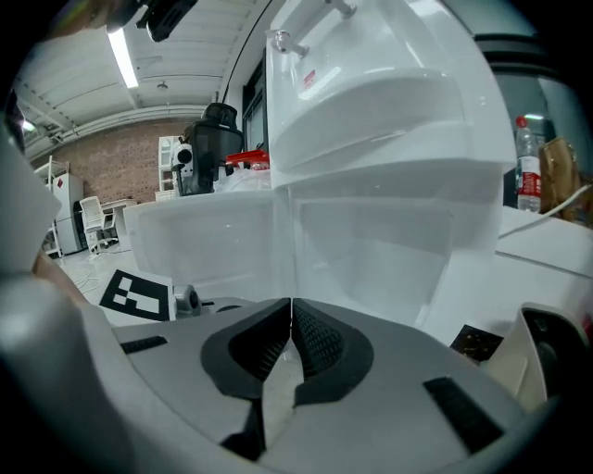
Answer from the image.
Okay, how far behind the spot at [290, 306] does the spot at [359, 295] sit? A rough figure will do.
Approx. 265 millimeters

Okay, how far behind the spot at [333, 159] does the spot at [272, 108] sit? A rough figure will do.
Approx. 85 millimeters

So how far away from us is the spot at [233, 272] in this picture? A rough figure will do.
Approx. 278 millimeters

How far does the camera sit from the spot at [404, 309]? A rough figure will do.
Approx. 256 millimeters

Depth to the spot at [406, 275], please. A rough figure will do.
Approx. 253 millimeters

